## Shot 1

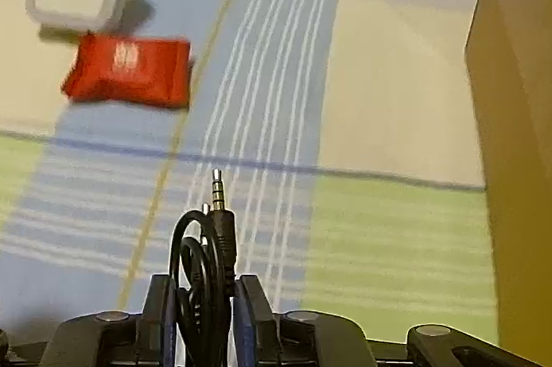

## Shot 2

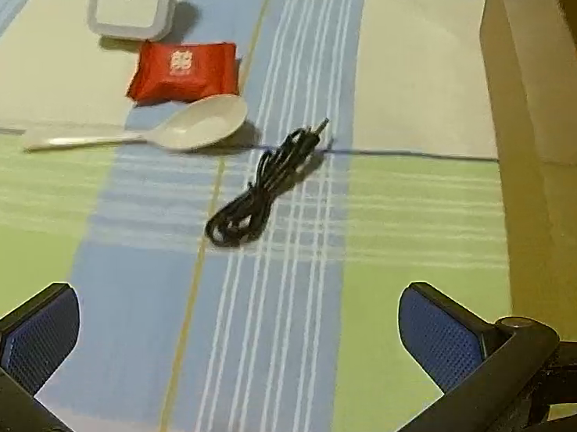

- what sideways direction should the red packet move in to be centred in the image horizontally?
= right
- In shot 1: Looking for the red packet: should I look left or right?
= left
